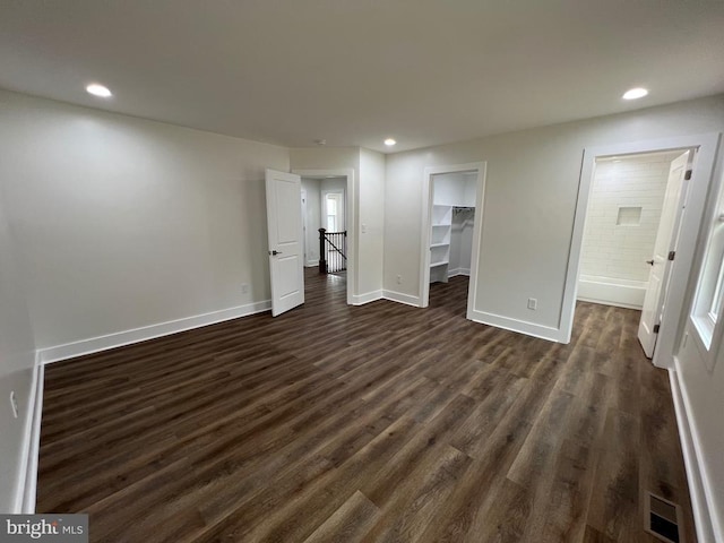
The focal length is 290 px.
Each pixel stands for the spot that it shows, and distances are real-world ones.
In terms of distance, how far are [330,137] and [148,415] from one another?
3.42 metres

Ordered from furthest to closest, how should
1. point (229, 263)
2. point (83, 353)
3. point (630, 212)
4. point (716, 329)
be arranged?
1. point (630, 212)
2. point (229, 263)
3. point (83, 353)
4. point (716, 329)

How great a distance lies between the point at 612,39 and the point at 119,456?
3.76 meters

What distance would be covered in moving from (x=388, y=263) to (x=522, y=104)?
294 cm

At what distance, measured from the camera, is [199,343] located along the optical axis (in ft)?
10.7

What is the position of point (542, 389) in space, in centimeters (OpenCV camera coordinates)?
(154, 101, 244)

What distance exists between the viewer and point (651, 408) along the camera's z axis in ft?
7.20

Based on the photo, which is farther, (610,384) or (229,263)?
(229,263)

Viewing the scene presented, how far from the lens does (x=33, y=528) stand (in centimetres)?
123

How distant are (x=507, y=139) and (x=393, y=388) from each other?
3.17m

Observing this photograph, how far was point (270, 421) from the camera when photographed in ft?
6.68

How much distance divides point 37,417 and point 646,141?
5.39 m

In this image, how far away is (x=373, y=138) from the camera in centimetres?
377

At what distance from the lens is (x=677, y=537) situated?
1309 millimetres

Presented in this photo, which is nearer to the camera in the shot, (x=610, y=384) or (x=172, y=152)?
(x=610, y=384)

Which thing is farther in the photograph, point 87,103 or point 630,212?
point 630,212

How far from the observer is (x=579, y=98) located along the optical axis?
2439 millimetres

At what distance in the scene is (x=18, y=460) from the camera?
4.75 feet

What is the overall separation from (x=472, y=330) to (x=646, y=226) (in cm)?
376

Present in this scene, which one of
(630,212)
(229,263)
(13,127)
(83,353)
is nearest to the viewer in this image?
(13,127)

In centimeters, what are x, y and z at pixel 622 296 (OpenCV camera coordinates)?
(426, 42, 468)

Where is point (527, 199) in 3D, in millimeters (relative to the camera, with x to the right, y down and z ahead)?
(1982, -859, 3426)

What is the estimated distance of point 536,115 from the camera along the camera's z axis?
2.87m
